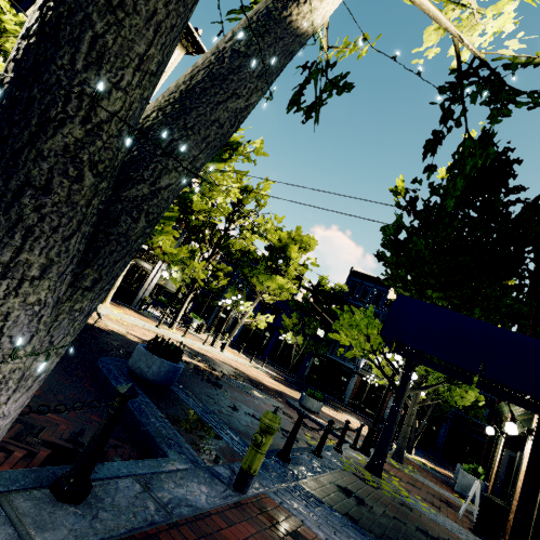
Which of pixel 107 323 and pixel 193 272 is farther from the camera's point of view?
pixel 193 272

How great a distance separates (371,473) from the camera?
931 centimetres

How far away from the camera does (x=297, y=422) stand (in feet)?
22.2

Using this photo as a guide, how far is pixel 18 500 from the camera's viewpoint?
2.64 m

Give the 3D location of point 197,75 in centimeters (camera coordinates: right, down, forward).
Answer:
(-34, -91, 157)

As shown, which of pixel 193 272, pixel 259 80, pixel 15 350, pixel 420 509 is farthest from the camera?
pixel 193 272

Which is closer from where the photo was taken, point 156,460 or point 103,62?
point 103,62

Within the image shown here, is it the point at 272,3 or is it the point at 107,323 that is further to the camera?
the point at 107,323

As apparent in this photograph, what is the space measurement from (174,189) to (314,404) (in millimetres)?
15164

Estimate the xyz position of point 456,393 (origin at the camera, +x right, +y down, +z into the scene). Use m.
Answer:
(6.90, 4.51, 12.82)

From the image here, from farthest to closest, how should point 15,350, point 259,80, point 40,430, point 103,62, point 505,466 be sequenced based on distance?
point 505,466 → point 40,430 → point 259,80 → point 15,350 → point 103,62

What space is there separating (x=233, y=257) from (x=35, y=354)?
67.5 ft

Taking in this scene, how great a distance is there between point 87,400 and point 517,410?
1342 centimetres

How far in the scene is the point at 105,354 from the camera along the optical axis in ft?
27.3

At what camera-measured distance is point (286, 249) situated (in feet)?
77.9

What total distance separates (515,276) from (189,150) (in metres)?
11.7

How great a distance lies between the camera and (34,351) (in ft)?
3.61

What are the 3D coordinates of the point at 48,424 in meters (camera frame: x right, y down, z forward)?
(-2.44, 1.69, 4.12)

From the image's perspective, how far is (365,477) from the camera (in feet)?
28.5

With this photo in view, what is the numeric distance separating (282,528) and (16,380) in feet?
13.6

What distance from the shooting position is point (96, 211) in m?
1.11

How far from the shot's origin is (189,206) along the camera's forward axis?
15.6m

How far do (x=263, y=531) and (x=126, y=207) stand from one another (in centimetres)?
399
